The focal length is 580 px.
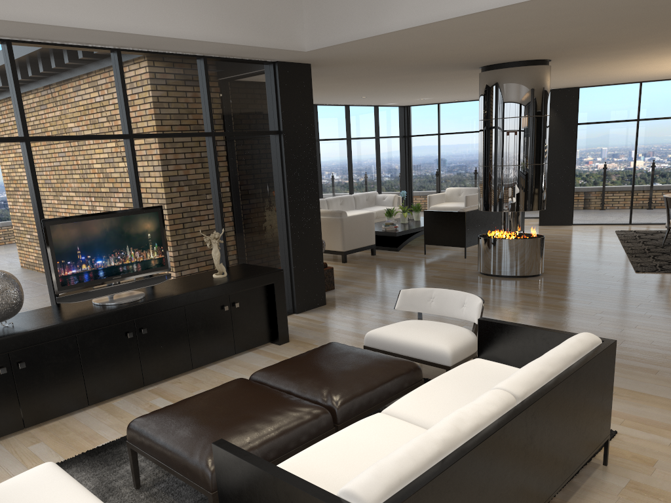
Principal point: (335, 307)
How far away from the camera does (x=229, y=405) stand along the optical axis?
320 centimetres

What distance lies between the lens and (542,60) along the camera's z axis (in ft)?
23.4

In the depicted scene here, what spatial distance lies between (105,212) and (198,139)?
1.46 metres

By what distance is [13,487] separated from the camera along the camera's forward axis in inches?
101

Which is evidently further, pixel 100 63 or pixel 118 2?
pixel 100 63

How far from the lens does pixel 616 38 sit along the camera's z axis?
19.2ft

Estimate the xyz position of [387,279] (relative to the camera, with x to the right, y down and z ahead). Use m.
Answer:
(0.73, -0.38, 8.16)

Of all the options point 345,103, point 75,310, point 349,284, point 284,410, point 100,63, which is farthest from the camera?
point 345,103

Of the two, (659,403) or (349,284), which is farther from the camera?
(349,284)

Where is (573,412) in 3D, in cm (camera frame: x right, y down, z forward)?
(113, 50, 276)

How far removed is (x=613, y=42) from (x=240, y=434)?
578 centimetres

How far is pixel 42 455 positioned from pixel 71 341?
864 millimetres

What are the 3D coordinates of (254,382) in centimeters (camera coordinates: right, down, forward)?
(-50, 47, 360)

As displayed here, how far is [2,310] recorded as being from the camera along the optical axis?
3.91 m

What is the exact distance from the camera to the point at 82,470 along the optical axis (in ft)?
11.6

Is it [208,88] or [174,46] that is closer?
[174,46]

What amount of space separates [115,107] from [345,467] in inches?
156

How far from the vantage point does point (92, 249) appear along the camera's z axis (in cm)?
449

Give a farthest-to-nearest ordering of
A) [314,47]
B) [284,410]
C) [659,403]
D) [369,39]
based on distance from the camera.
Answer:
[314,47] → [369,39] → [659,403] → [284,410]

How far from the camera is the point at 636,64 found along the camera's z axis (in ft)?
27.0

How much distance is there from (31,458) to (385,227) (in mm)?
7711

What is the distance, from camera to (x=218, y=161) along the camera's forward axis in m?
5.77

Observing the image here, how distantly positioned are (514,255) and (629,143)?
561 centimetres
